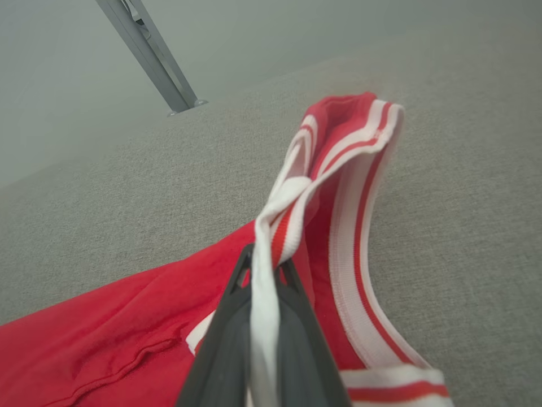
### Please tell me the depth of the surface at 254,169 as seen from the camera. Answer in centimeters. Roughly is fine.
24 centimeters

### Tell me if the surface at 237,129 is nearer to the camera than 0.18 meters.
no

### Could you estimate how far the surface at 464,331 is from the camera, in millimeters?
131 millimeters

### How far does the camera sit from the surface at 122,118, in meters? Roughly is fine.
0.68 meters

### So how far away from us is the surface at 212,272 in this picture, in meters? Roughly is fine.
0.17 meters

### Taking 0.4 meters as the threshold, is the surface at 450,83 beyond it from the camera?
no

